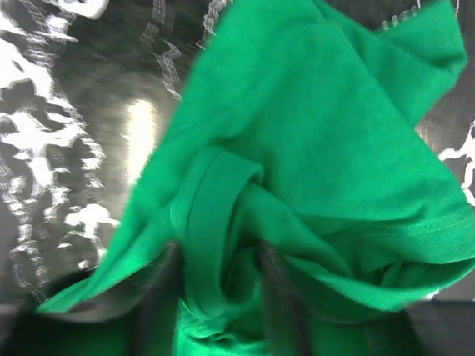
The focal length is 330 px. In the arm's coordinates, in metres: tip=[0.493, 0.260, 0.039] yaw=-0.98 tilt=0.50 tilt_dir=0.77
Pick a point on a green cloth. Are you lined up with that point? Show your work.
Green cloth: at (291, 149)
Spot straight below the gripper: (219, 246)
Gap right in the picture ≈ 0.030 m
Gap up in the picture ≈ 0.044 m
Picture right, in the arm's axes = (cos(yaw), sin(yaw)) = (cos(-0.98), sin(-0.98)) = (0.557, -0.830)
Picture up, in the arm's axes = (-sin(yaw), cos(yaw)) = (0.830, 0.557)
Move = gap right × picture right + gap up × picture up = 0.030 × (0.557, -0.830) + 0.044 × (0.830, 0.557) = (0.053, 0.000) m
New position = tip + move = (0.493, 0.260) + (0.053, 0.000) = (0.546, 0.260) m
Distance to move = √(0.053² + 0.000²) = 0.053 m
Lined up (within 0.02 m)? 0.053 ≥ 0.02, so no
